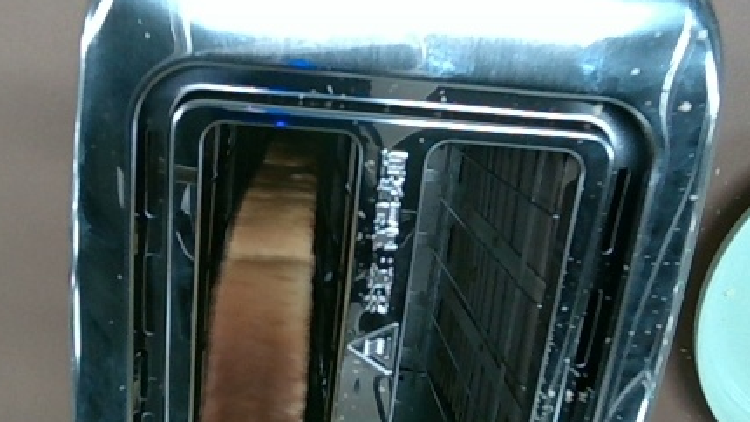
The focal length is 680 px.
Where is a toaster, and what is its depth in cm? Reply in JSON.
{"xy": [490, 58], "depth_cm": 14.5}
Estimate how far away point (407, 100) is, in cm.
14.8
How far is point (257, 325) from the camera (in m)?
0.133
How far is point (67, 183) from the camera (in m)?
0.342
